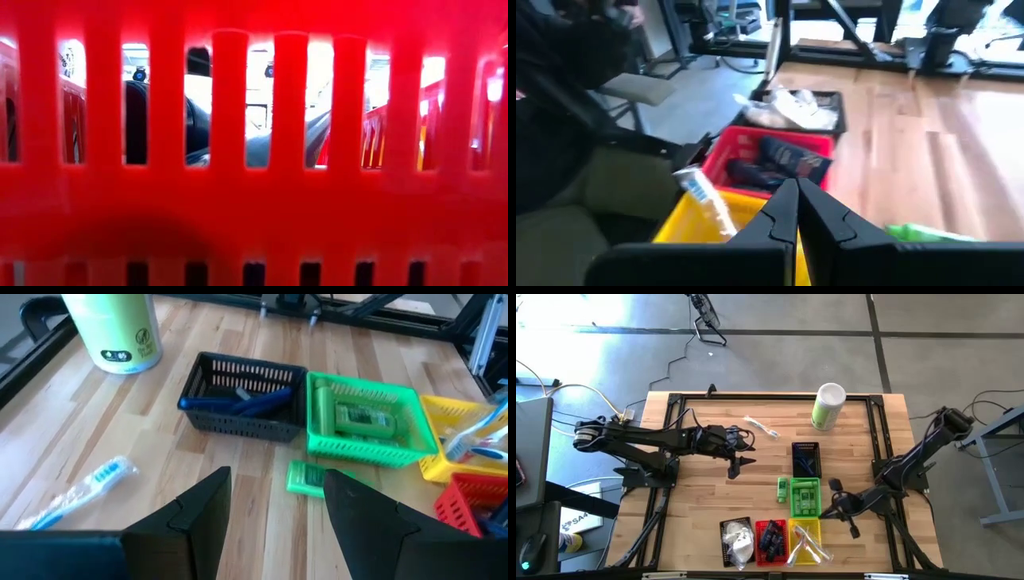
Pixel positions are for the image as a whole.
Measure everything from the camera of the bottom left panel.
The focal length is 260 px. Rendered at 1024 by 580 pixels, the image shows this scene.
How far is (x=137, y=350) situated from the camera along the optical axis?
14.87 inches

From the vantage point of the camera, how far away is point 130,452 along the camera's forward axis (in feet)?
1.056

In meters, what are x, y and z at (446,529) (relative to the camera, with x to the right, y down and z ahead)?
(0.045, 0.021, 0.060)

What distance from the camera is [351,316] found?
0.553 metres

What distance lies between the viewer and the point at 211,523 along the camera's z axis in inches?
2.96

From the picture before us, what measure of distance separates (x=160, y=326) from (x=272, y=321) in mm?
228

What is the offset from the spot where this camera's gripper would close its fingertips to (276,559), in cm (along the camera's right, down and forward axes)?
(1.1, 10.4, 15.5)

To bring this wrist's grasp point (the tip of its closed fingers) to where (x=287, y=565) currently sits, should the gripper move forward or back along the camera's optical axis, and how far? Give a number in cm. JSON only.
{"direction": "forward", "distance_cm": 15.3}

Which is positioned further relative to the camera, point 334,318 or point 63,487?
point 334,318

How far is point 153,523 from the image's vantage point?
6.1cm

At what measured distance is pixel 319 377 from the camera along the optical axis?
0.354 metres

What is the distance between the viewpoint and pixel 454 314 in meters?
0.585

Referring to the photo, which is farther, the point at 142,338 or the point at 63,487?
the point at 142,338

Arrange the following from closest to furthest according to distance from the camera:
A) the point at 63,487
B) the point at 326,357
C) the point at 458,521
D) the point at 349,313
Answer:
the point at 458,521, the point at 63,487, the point at 326,357, the point at 349,313

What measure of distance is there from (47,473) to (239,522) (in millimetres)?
230

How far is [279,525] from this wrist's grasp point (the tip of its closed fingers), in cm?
19.3

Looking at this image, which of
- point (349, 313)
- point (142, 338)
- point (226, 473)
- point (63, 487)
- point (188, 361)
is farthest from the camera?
point (349, 313)

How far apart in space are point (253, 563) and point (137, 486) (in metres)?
0.157

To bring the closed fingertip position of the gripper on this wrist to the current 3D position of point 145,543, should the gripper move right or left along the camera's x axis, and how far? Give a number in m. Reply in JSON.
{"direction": "left", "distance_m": 0.027}

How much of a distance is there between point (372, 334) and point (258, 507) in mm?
475

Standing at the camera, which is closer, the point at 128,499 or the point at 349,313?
the point at 128,499

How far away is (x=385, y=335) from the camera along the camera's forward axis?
560 mm

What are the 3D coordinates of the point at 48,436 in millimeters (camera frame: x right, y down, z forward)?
(-264, -3, 323)

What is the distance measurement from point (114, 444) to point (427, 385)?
524 millimetres

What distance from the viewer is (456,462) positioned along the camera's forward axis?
1.046ft

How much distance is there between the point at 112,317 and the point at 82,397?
0.397ft

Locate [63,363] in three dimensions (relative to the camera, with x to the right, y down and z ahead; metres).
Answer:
(-0.304, -0.120, 0.403)
